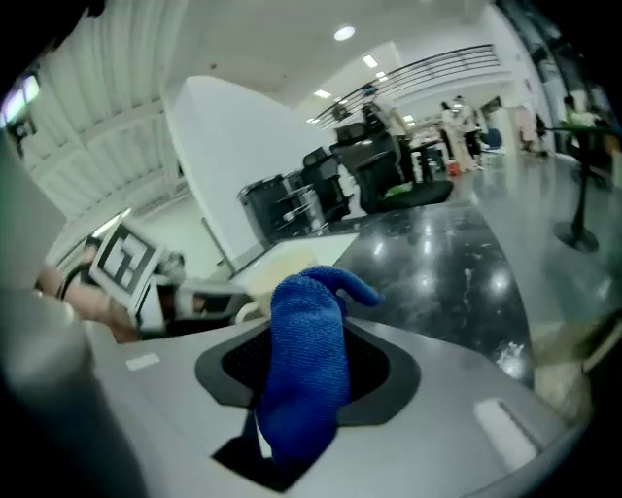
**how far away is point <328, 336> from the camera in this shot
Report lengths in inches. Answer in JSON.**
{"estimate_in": 2.8}

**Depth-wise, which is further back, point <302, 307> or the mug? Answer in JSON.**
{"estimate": "mug"}

